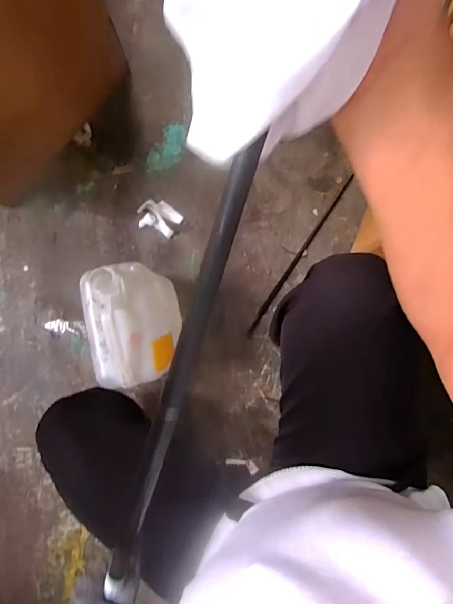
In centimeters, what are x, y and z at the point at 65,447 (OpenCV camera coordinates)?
(-25.7, 23.3, 60.7)

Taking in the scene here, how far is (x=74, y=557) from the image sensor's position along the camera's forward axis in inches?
32.05

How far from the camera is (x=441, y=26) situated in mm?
159

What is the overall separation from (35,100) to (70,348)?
0.501 m

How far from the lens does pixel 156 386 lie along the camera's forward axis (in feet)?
2.696

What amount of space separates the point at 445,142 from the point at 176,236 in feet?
2.228

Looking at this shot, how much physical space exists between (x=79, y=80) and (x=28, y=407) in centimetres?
69.6

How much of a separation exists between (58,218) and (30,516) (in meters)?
0.647

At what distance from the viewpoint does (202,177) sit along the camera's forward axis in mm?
821

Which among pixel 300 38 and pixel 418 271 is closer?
pixel 300 38

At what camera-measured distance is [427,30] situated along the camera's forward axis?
155 mm

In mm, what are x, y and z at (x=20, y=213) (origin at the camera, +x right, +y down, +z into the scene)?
(-450, -194, 834)

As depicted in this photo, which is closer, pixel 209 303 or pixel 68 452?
pixel 68 452

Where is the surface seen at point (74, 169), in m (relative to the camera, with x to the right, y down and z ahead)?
(-0.332, -0.288, 0.833)

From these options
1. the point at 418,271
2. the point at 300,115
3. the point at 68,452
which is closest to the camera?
the point at 300,115

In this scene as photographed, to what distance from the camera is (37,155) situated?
81.6 centimetres

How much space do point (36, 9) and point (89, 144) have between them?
9.50 inches

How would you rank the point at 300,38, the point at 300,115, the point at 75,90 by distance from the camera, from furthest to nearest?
the point at 75,90, the point at 300,115, the point at 300,38

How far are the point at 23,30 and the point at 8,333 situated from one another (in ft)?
1.870

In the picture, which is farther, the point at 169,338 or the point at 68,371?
the point at 68,371

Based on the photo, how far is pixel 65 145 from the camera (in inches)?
33.11

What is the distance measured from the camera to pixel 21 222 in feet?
2.738

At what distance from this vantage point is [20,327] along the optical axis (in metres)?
0.830
